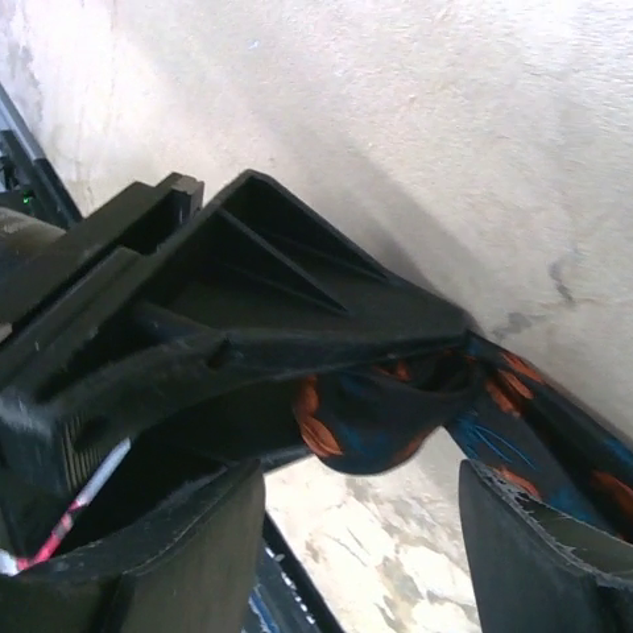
[INFO] left or right from the gripper to the fabric at (470, 389): right
[INFO] the fabric at (470, 389) approach depth from fingertips (centimeters): 3.0
